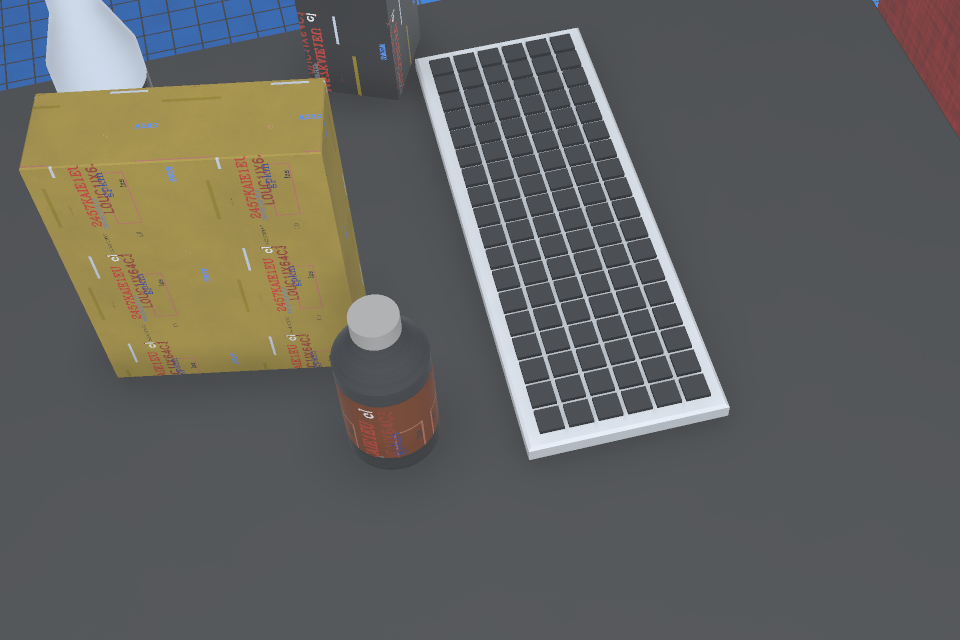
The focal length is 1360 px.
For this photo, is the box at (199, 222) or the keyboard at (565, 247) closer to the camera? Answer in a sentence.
The box sits closer.
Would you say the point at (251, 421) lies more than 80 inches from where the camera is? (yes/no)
no
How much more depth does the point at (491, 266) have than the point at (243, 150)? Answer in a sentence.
It's 7.4 inches deeper.
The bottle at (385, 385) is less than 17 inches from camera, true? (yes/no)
no
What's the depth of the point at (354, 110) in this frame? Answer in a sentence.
It's about 40.8 inches away.
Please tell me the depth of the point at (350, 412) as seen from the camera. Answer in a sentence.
That's 32.0 inches.
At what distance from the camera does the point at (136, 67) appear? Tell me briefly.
34.8 inches or so.
